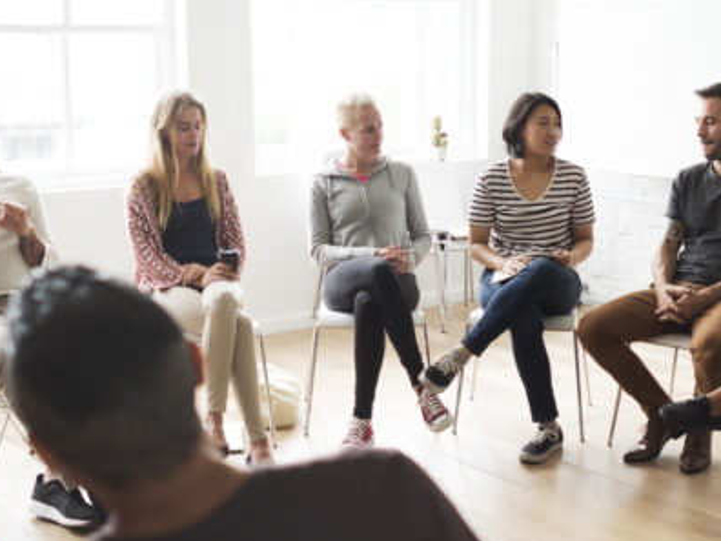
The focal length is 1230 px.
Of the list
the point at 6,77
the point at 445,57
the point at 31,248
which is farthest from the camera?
the point at 445,57

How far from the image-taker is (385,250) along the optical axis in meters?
4.22

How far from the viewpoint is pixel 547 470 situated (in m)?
3.87

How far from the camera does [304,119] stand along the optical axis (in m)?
6.12

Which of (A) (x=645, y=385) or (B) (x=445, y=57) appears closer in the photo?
(A) (x=645, y=385)

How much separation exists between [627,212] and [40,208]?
324cm

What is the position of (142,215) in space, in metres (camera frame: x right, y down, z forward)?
(-0.70, -0.18, 4.03)

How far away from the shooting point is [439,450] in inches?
161

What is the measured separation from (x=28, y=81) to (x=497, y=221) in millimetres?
2179

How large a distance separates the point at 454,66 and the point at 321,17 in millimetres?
869

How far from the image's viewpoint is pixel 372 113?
4399 millimetres

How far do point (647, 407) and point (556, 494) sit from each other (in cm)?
48

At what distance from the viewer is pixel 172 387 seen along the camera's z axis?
1113 mm

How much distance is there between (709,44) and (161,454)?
16.0 ft

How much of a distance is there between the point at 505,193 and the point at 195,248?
3.55 ft

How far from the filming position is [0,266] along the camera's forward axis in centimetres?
382

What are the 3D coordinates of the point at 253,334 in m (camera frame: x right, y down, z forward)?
(-0.34, 0.21, 3.99)

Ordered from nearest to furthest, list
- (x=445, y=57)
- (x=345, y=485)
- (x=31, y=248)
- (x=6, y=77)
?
(x=345, y=485) → (x=31, y=248) → (x=6, y=77) → (x=445, y=57)

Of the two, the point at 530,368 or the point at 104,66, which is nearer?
the point at 530,368

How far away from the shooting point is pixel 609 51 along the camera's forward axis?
6.02m

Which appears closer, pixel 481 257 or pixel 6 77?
pixel 481 257

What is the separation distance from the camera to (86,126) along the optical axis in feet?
17.8

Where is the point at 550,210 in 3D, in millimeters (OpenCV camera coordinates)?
(661, -209, 4242)
